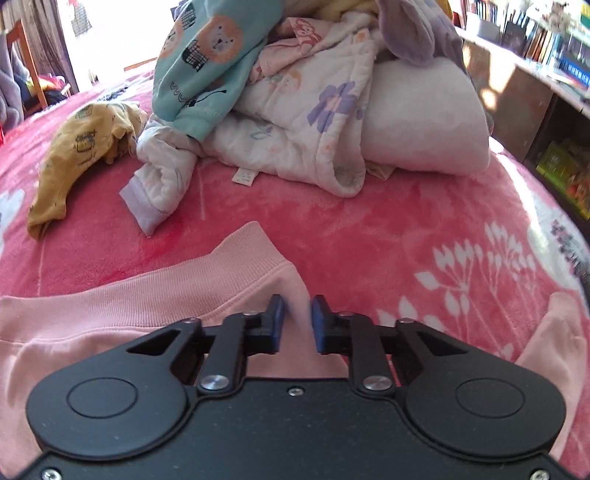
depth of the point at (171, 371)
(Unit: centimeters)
6.3 cm.
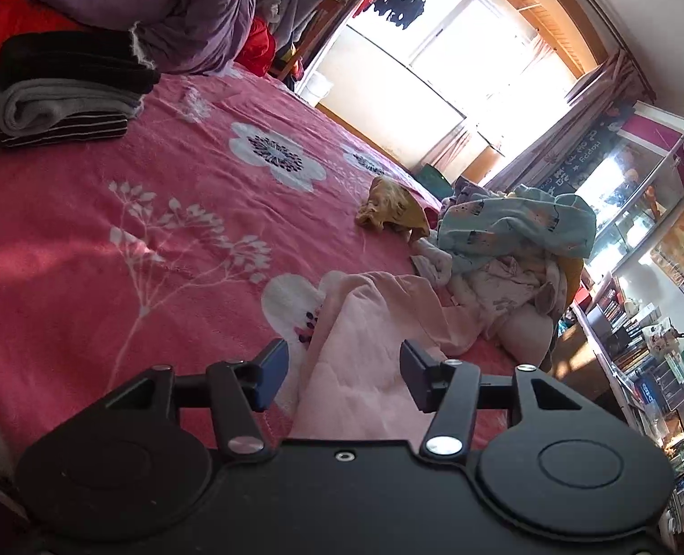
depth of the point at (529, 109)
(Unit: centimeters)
282.8 cm.
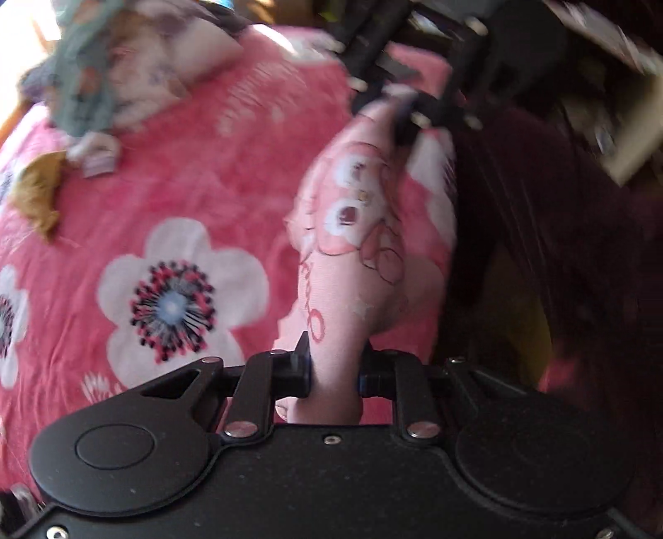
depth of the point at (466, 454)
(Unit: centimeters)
4.7 cm.
